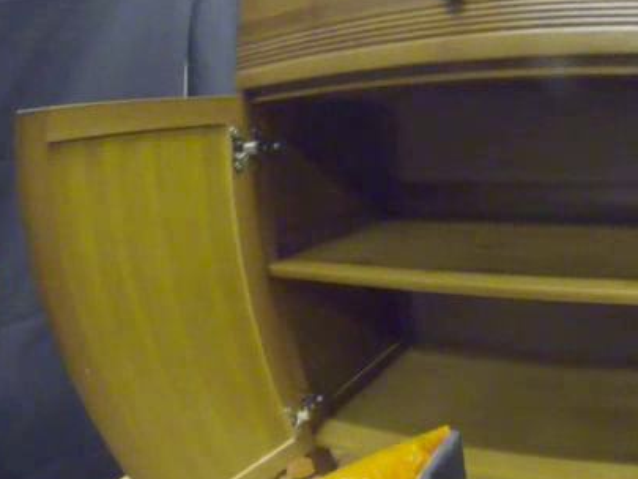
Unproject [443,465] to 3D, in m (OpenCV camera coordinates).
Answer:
(0.030, 0.075, 0.132)

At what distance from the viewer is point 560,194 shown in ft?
2.231

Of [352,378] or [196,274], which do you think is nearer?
[196,274]

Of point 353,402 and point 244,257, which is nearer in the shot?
point 244,257

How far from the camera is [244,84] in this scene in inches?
21.41

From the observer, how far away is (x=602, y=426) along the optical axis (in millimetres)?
547

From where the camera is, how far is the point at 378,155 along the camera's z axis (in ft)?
2.643

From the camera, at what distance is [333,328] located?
0.748 metres

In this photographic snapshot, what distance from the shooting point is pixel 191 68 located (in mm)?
1167

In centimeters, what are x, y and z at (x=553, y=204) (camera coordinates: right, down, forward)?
(34.9, -6.2, 68.9)

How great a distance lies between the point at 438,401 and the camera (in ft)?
2.343

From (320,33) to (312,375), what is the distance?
49.3 cm

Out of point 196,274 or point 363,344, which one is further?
point 363,344

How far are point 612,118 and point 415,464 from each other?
2.206ft

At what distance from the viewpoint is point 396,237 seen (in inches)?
26.01

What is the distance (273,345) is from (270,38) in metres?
0.403

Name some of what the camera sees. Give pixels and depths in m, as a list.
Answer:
- shoe cabinet (528,25): 0.356 m

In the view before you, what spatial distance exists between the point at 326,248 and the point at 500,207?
11.45 inches
